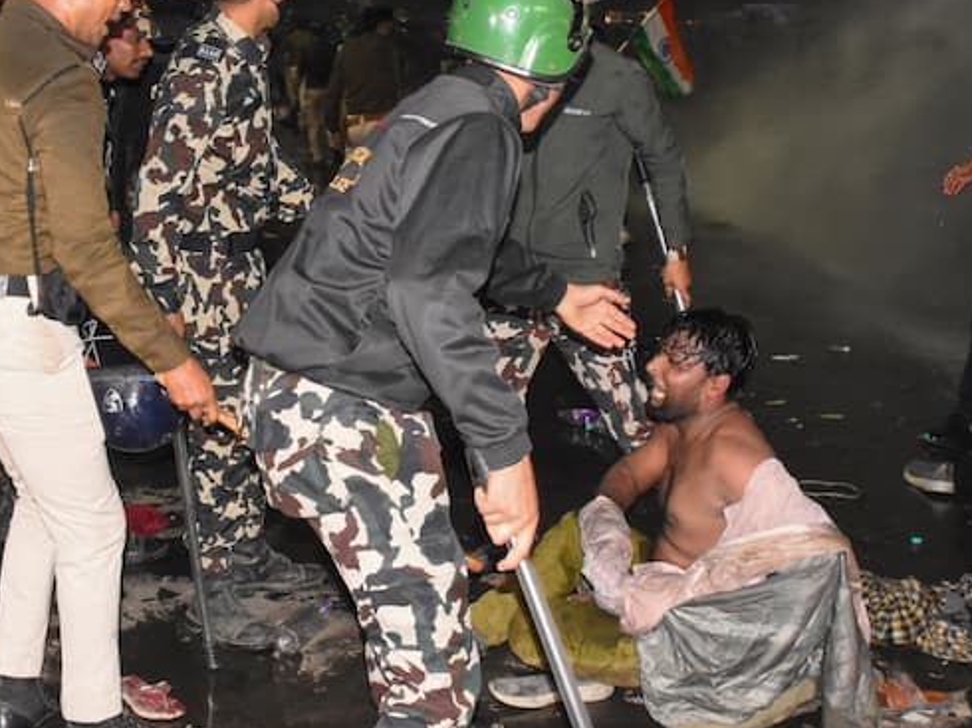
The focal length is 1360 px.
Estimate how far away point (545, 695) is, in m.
4.359
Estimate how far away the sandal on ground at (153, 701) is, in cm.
427.0
